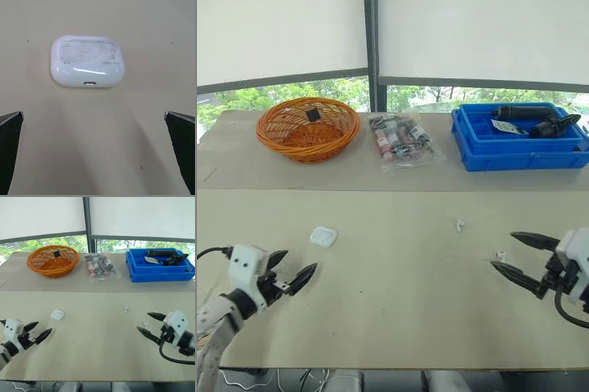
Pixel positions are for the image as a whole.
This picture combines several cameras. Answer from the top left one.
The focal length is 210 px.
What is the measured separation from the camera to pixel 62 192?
0.10 meters

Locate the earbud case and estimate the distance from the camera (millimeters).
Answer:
[87, 61], 142 millimeters

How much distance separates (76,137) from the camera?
4.73 inches

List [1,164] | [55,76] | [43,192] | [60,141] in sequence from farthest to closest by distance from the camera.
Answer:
1. [55,76]
2. [60,141]
3. [43,192]
4. [1,164]

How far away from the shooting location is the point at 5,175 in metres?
0.07

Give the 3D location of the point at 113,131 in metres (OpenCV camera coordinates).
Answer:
(0.009, 0.021, 0.127)

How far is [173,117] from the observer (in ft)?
0.31

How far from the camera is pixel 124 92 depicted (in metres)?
0.15

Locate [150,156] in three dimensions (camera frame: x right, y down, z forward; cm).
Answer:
(2.9, 3.3, 12.1)

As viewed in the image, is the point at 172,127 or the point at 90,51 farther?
the point at 90,51

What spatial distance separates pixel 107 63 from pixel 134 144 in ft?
0.18

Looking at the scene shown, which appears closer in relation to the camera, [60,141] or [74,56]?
[60,141]

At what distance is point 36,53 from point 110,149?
9.2cm

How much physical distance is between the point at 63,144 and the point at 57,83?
46 millimetres

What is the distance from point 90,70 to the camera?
5.50 inches

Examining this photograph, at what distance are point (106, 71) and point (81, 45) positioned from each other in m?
0.03

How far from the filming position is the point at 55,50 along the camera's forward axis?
0.15 m

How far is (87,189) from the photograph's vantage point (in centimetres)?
10.3
